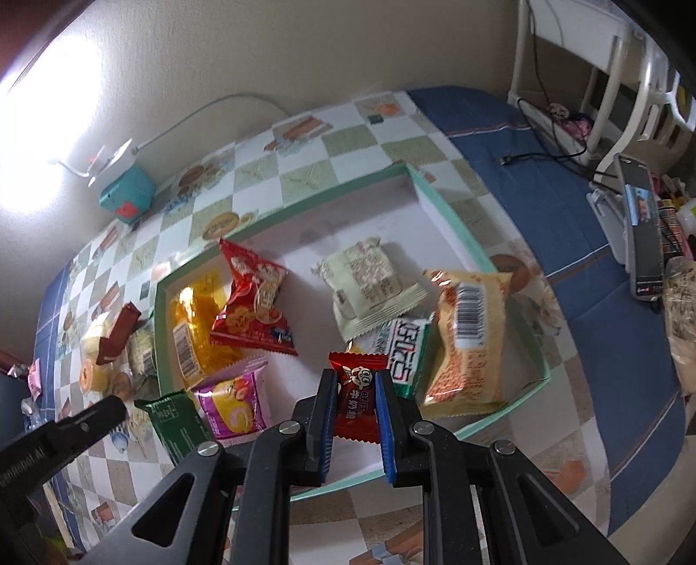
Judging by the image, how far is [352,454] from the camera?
17.5 centimetres

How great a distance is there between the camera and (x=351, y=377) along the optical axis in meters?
0.119

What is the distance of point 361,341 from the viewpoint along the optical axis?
0.576 feet

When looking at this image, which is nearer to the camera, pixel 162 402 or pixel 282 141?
pixel 162 402

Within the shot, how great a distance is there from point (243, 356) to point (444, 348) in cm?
15.7

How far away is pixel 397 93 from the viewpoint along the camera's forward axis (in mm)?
321

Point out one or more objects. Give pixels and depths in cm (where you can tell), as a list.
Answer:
- green packet [176, 419]: 16.2 cm
- small red candy packet [357, 402]: 11.4 cm
- phone [644, 237]

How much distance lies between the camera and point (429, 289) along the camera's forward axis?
0.197 m

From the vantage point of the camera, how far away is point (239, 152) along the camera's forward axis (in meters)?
0.338

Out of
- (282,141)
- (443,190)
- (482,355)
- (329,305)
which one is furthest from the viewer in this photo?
(282,141)

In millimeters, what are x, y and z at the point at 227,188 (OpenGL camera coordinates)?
(-170, 160, -311)

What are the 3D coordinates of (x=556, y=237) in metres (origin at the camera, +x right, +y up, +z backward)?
(0.213, 0.072, -0.212)

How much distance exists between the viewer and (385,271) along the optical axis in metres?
0.189

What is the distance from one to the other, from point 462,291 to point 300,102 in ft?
1.332

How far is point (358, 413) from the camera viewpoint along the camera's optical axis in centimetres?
11.2

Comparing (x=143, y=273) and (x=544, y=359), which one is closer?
(x=544, y=359)

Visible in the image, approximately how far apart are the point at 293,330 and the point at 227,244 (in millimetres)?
88

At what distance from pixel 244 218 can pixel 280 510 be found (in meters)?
0.297
